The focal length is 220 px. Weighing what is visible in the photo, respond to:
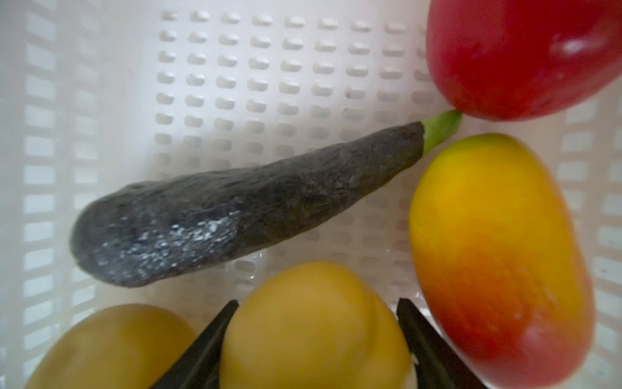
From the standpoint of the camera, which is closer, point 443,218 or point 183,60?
point 443,218

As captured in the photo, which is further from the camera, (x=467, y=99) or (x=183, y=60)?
(x=183, y=60)

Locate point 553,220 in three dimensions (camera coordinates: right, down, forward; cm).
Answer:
(6.8, 0.9, 6.3)

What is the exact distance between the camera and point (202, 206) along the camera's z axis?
75 mm

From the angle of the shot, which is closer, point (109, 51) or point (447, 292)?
point (447, 292)

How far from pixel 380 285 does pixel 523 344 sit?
0.055 meters

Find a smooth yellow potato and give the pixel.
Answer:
(313, 336)

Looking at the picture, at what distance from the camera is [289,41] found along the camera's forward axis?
10.5 centimetres

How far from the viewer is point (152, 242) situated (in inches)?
2.92

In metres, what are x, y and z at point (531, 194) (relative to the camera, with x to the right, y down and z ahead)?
(0.063, 0.002, 0.065)

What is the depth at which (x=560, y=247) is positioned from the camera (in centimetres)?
6.2

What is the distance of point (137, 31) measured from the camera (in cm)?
10.7

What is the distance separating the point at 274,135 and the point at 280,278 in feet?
0.213

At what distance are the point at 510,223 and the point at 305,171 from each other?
0.214 feet

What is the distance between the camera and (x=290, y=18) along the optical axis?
105 mm

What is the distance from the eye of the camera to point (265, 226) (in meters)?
0.076

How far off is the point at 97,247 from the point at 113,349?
0.035 meters

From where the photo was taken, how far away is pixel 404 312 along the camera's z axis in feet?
0.243
